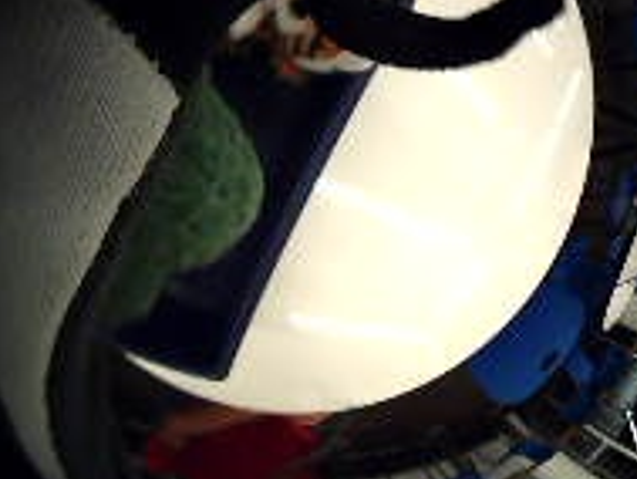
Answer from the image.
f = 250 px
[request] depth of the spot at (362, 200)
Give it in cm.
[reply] 30.2
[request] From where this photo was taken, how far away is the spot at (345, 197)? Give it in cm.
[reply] 29.5
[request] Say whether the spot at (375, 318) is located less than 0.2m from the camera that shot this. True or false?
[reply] false
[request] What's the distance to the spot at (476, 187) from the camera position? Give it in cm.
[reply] 33.3
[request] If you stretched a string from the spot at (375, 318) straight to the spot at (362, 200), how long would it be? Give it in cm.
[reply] 19.3
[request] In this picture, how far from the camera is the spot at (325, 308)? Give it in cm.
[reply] 35.6
